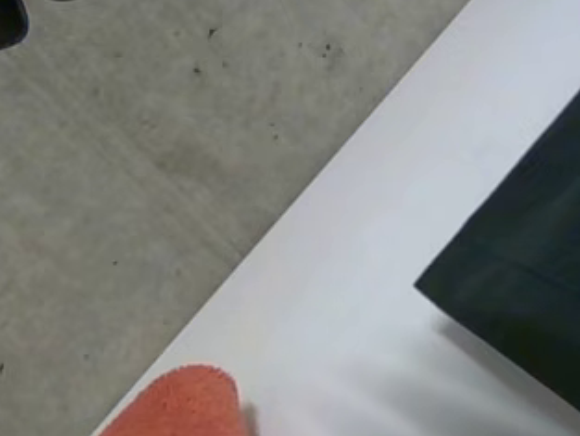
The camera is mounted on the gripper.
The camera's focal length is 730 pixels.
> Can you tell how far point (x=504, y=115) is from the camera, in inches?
19.1
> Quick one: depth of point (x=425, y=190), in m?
0.492
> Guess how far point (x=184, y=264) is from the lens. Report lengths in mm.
672
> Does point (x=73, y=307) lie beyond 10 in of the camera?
Yep.
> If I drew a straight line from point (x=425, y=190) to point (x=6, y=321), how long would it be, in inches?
14.6
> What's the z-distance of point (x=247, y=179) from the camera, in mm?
691
